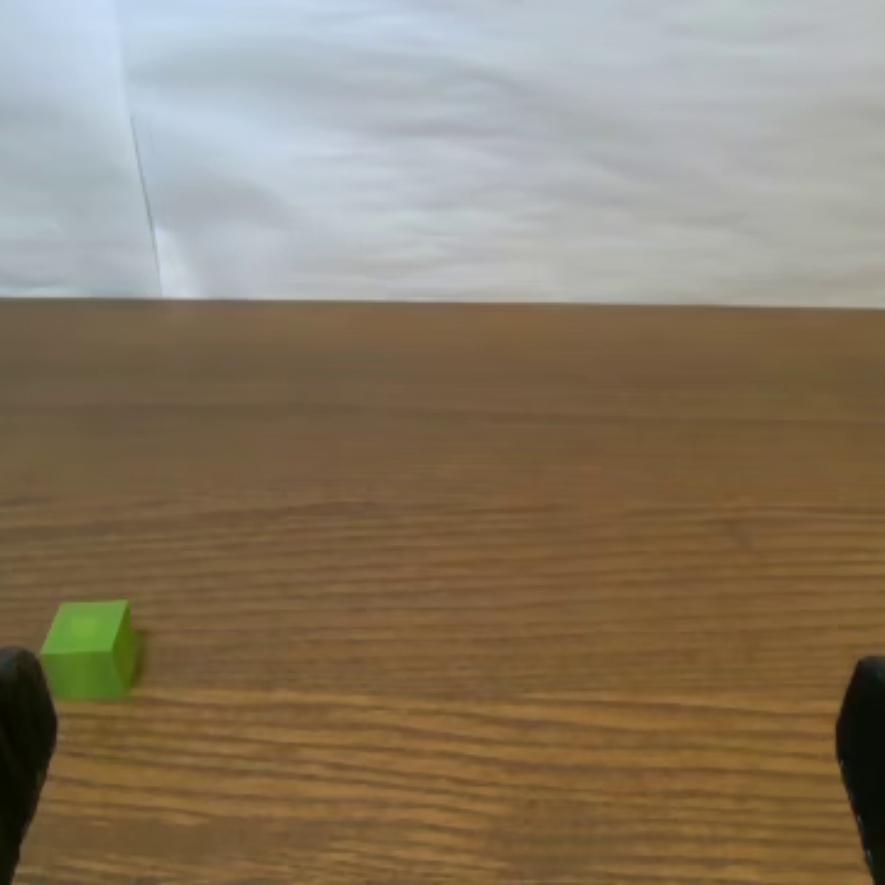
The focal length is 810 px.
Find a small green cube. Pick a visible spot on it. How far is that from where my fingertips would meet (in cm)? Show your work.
Where the fingertips would meet: at (449, 689), depth ≈ 9.8 cm
Small green cube: at (92, 647), depth ≈ 29.5 cm
Forward = object depth - fingertip depth = 29.5 - 9.8 = 19.7 cm
Right of the fingertips ≈ -13.1 cm
Down from the fingertips ≈ 4.4 cm
Straight-line distance = √(forward² + right² + down²) = √(19.7² + (-13.1)² + 4.4²) = 24.1 cm
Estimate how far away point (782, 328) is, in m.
0.598
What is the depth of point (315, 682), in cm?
31.5
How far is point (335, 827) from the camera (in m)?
0.263
